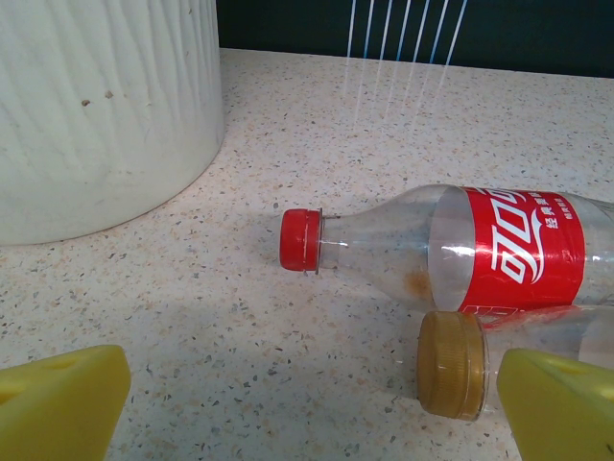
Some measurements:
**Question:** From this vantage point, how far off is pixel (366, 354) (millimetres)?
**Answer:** About 175 mm

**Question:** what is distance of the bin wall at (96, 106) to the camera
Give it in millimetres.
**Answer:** About 173 mm

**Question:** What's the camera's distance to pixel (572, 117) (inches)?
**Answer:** About 13.1 in

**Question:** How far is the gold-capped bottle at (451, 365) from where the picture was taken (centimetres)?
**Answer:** About 13.2 cm

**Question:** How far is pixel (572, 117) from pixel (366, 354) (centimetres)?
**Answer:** About 30.8 cm

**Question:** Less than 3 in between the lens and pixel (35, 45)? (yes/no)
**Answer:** No

